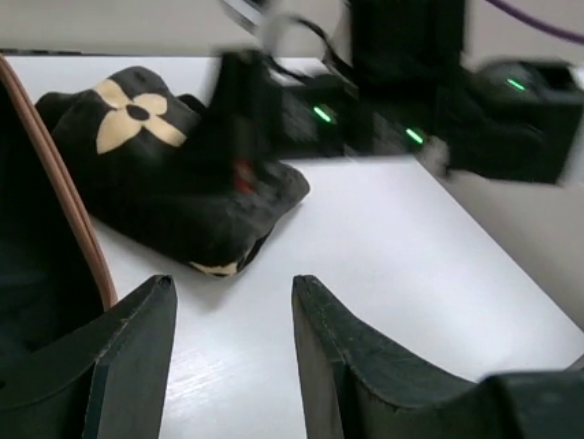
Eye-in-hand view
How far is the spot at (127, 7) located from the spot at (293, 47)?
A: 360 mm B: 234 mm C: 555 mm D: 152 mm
A

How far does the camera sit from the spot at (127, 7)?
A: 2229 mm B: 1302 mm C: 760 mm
C

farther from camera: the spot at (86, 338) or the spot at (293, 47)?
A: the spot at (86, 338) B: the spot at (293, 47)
B

